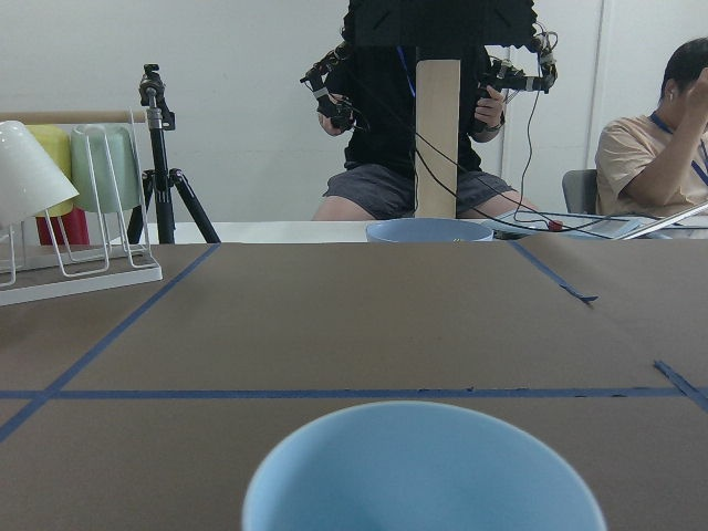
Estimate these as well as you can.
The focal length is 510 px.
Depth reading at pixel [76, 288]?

513mm

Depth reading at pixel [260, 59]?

2377mm

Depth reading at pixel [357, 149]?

1641mm

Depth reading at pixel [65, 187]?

493mm

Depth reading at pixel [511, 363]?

359mm

